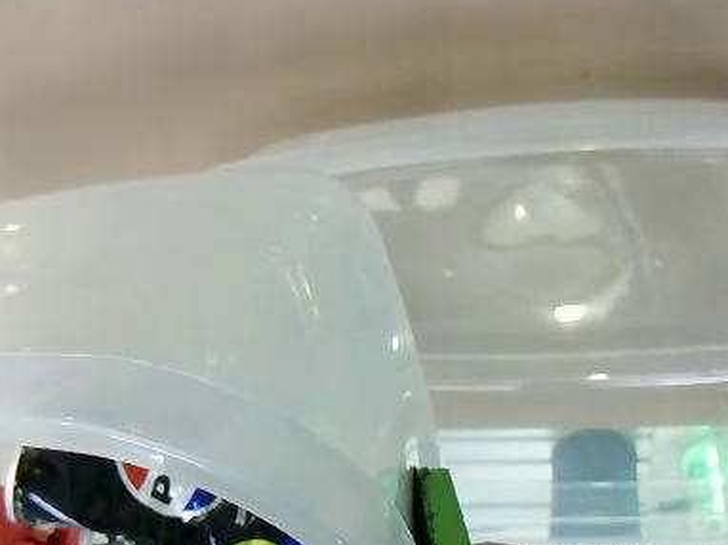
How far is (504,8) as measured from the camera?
28.8 cm

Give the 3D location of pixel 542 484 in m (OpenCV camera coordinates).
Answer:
(0.116, 0.137, 0.428)

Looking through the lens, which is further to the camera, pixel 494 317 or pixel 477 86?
pixel 494 317

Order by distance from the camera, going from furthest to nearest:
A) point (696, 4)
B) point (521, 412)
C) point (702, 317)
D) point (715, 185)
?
1. point (521, 412)
2. point (702, 317)
3. point (715, 185)
4. point (696, 4)

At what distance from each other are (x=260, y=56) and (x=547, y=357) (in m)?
0.22

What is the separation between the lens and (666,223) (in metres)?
0.32

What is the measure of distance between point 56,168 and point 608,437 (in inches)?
14.62

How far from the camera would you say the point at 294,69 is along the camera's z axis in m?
0.33

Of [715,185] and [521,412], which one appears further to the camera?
[521,412]

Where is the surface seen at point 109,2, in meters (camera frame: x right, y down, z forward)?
(-0.131, -0.141, 0.325)

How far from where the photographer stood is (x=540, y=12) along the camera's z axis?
0.28 m

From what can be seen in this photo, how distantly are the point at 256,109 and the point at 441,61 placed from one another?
95mm

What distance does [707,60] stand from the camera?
27.5 centimetres

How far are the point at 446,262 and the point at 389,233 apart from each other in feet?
0.11

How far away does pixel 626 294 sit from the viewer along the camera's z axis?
1.135ft

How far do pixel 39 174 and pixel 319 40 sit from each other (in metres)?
0.20

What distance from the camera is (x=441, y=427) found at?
1.395ft

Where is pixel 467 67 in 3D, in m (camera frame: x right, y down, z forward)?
(0.046, -0.094, 0.306)

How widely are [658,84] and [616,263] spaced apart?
0.315 ft

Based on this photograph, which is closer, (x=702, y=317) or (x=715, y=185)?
(x=715, y=185)

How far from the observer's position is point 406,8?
29.8 centimetres

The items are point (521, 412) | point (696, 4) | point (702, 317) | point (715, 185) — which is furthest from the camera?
point (521, 412)

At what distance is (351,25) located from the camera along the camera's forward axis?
30.8 centimetres
